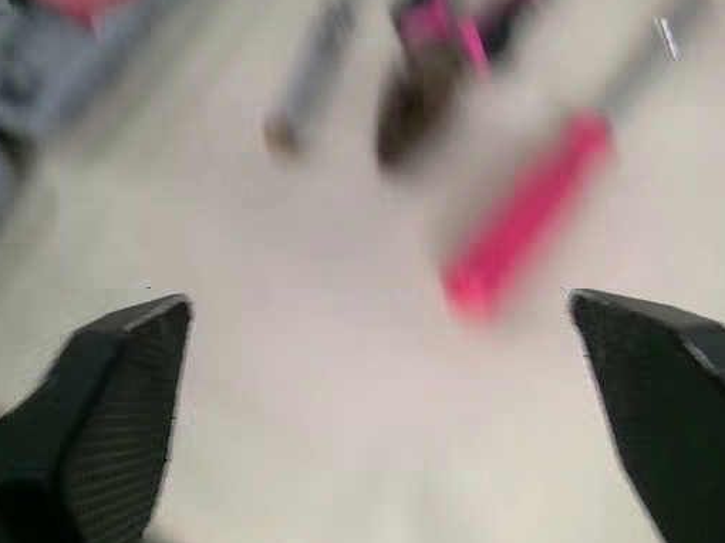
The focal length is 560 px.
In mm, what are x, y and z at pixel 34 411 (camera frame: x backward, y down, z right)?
(-59, 15, -36)

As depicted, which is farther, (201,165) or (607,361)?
(201,165)

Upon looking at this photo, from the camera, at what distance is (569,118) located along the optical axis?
212mm

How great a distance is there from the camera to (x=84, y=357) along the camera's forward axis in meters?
0.07

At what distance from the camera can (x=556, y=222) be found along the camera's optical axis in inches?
7.47

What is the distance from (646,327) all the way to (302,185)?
14.7 cm

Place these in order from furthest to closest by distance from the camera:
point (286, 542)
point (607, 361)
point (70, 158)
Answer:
point (70, 158)
point (286, 542)
point (607, 361)

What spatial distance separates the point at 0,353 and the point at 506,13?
0.728 feet

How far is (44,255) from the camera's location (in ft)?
0.64

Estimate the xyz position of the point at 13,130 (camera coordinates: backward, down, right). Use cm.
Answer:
(-19.6, -5.2, -12.8)

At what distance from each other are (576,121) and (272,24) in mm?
125

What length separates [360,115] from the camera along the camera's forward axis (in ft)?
0.70

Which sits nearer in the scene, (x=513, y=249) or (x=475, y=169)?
(x=513, y=249)

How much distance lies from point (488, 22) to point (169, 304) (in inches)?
6.84

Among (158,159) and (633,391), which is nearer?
(633,391)

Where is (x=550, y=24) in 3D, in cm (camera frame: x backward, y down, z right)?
(-22.3, -9.8, 7.5)

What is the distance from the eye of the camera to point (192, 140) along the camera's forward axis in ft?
0.69

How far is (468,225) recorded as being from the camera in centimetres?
20.1

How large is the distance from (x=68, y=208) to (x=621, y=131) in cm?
20.7

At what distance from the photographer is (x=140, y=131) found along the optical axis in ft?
0.69

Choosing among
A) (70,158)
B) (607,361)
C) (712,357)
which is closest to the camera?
(712,357)

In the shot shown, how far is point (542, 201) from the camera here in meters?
0.19

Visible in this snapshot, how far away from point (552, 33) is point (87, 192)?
0.19 meters
